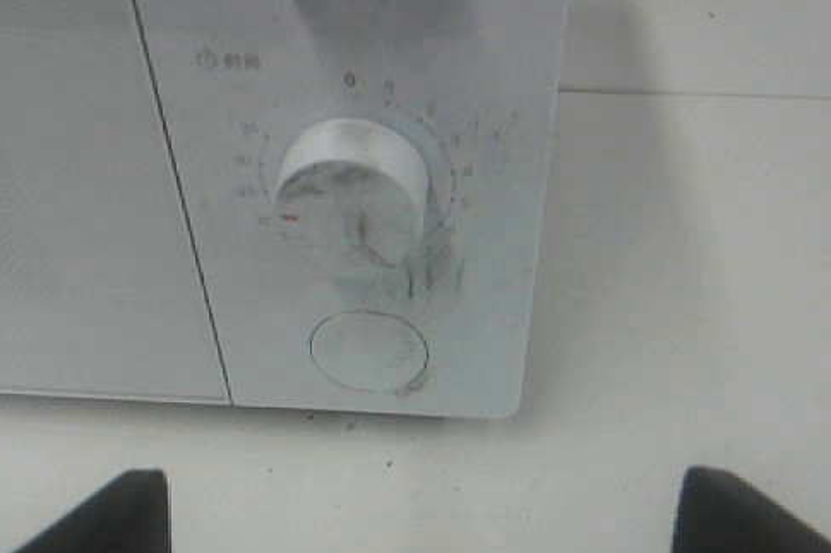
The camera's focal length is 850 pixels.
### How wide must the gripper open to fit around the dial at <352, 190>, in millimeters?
Around 35 millimeters.

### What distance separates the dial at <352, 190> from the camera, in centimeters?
Around 19.6 centimeters.

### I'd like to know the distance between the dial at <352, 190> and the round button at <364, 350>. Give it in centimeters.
Around 7.3 centimeters.

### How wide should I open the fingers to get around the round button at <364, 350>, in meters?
Around 0.035 meters.

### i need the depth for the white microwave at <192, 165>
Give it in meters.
Around 0.215 meters.

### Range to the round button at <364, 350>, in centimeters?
Around 25.6 centimeters.

